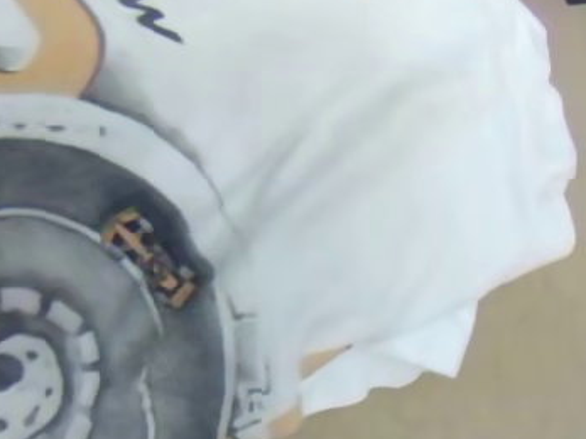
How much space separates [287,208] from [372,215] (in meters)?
0.035

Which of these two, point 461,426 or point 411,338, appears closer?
point 411,338

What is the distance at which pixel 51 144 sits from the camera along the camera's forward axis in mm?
149

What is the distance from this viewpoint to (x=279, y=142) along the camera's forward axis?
0.627 feet

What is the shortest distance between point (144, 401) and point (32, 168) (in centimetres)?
7.6

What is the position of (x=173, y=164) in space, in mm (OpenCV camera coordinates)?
(-34, -16, 165)

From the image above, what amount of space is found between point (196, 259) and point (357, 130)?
7.4 centimetres

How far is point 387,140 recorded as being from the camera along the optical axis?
0.687 ft

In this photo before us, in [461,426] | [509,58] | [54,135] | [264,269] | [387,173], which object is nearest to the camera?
[54,135]

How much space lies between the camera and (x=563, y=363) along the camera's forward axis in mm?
343

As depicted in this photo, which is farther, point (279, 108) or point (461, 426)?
point (461, 426)

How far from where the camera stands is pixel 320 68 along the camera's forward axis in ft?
0.645

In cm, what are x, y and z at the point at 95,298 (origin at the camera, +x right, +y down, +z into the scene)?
(-5.6, 2.1, 15.8)

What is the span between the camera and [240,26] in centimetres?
18.5

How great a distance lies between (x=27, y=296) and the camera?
5.85 inches

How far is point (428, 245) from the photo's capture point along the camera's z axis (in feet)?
0.729

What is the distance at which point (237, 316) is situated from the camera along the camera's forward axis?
174 mm

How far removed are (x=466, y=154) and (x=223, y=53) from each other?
0.107 metres

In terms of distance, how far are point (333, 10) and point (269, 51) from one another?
0.098ft

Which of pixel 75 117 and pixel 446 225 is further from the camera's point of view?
pixel 446 225

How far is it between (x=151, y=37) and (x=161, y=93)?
19 millimetres

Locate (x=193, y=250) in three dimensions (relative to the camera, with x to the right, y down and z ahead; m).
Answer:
(-0.029, 0.009, 0.170)

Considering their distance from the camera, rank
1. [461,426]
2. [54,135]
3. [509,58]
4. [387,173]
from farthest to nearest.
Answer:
[461,426], [509,58], [387,173], [54,135]
